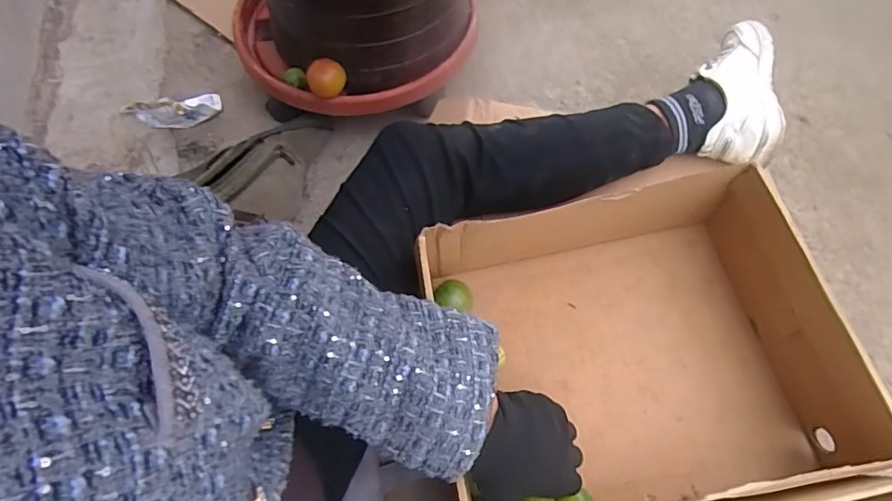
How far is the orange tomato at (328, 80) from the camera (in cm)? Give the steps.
Endpoints: (306, 77), (347, 77)
Actual span ≈ 5.3 cm
Span in the image = 347 - 306 = 41 px
Focal length ≈ 520 px
Distance = focal length · actual span / span in the image = 520 · 5.3 / 41 = 67.2 cm
